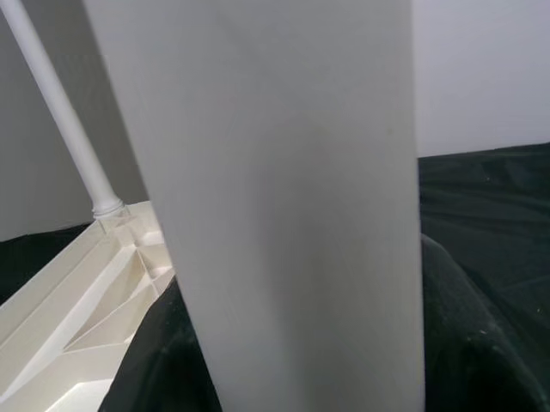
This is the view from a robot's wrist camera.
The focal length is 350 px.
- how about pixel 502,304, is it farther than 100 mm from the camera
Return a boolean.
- True
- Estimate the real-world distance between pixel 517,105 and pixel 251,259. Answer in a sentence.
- distance from pixel 517,105 to pixel 251,259 is roughly 537 mm
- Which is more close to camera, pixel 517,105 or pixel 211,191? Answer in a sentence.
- Pixel 517,105 and pixel 211,191 differ in depth, and the closer of them is pixel 211,191.
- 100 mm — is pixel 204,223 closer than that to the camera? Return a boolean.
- True
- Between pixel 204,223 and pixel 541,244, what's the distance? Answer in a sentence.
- The actual distance between pixel 204,223 and pixel 541,244 is close to 330 mm.
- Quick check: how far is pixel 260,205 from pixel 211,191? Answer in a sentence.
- The real-world distance between pixel 260,205 and pixel 211,191 is approximately 9 mm.
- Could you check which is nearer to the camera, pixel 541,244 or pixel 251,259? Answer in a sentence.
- Pixel 541,244 and pixel 251,259 differ in depth, and the closer of them is pixel 251,259.
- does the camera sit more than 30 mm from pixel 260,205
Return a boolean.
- True
